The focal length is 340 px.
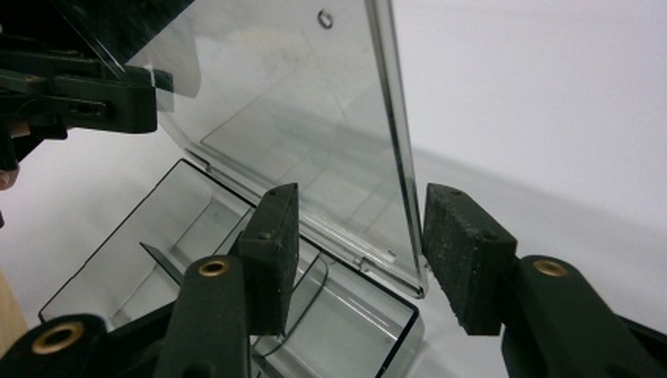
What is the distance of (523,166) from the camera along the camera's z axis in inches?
7.73

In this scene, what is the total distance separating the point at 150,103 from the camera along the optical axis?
167mm

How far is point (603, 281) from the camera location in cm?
15.5

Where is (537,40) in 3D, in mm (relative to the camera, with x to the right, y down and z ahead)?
(145, -106, 242)

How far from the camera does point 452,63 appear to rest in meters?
0.256

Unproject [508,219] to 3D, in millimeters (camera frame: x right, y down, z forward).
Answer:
(95, 17, 183)

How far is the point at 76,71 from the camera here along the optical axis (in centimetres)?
19.3

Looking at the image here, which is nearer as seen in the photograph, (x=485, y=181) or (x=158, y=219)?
(x=485, y=181)

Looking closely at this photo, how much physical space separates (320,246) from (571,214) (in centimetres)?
13.0

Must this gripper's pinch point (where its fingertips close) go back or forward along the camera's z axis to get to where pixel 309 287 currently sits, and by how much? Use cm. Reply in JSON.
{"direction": "forward", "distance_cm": 7.5}

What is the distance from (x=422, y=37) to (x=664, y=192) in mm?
194

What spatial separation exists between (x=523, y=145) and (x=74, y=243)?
35.4 centimetres

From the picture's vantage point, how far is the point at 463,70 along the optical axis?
249mm

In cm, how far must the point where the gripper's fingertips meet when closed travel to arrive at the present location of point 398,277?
4.6

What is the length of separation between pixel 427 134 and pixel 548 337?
0.623ft

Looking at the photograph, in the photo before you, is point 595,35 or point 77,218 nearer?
point 595,35

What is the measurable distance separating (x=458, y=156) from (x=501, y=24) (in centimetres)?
12.8

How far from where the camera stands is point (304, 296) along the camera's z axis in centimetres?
19.0

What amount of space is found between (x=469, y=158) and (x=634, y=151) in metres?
0.082

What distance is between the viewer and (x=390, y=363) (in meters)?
0.126

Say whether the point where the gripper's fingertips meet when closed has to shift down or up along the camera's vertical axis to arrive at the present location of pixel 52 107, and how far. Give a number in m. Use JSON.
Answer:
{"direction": "up", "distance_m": 0.043}

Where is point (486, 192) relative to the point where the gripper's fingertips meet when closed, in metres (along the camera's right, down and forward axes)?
(0.079, -0.004, 0.083)

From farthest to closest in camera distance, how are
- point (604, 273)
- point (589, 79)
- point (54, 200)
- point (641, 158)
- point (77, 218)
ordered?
point (54, 200) > point (77, 218) > point (589, 79) > point (641, 158) > point (604, 273)

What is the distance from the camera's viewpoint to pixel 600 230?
0.166 meters

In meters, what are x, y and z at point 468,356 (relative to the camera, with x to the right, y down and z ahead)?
(0.062, 0.078, 0.157)

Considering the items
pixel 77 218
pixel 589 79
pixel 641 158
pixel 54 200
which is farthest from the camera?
pixel 54 200

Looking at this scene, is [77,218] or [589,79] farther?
[77,218]
